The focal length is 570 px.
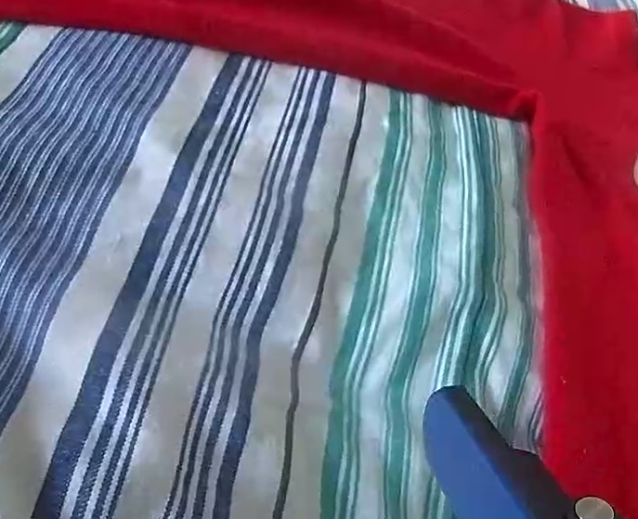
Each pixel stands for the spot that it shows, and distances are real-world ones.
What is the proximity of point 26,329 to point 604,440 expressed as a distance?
0.687 ft

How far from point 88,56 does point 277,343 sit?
122 mm

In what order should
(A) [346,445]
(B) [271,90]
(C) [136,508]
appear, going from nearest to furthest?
1. (C) [136,508]
2. (A) [346,445]
3. (B) [271,90]

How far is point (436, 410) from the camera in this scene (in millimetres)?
114

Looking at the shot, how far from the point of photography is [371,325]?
7.26 inches

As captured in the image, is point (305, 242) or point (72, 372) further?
point (305, 242)

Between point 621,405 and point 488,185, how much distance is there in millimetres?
111

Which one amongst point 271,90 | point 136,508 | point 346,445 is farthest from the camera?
point 271,90

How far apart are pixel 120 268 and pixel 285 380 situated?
0.057m

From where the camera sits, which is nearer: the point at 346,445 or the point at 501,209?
the point at 346,445

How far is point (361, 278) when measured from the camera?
0.627ft

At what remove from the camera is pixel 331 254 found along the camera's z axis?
0.190 metres

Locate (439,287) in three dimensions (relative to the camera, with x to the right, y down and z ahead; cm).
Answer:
(4.3, 1.0, 20.1)

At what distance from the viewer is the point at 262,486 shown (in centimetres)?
14.5

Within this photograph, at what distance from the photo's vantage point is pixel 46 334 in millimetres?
139

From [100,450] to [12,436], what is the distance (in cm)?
2.3

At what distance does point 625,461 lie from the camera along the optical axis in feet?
0.667

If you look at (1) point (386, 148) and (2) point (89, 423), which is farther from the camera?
(1) point (386, 148)

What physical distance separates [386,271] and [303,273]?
0.104 ft

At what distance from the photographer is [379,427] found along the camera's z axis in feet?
0.553

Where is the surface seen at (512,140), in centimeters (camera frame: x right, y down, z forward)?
(9.4, -5.5, 26.1)

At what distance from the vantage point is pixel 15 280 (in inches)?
5.59

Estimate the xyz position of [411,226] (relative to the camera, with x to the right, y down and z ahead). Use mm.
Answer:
(34, -12, 210)
